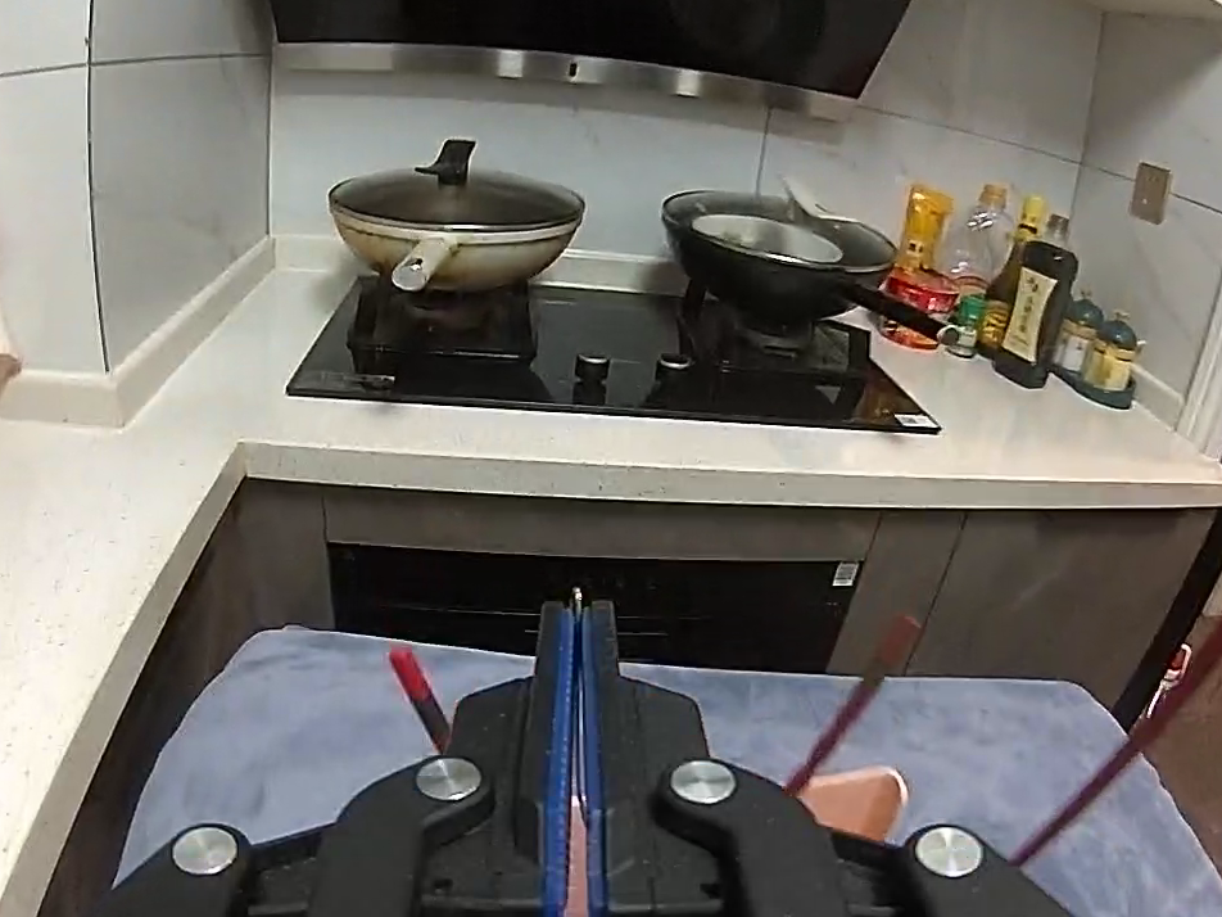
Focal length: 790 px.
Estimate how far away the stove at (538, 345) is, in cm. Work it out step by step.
Physical size ≈ 71.7 cm
Endpoints: (321, 332), (875, 366)
Apparent size = √((875 - 321)² + (366 - 332)²) = 555 px
Distance from the camera = focal length · physical size / apparent size = 790 · 71.7 / 555 = 102.1 cm
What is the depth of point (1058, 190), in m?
1.26
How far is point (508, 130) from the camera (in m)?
1.17
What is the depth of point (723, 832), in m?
0.07
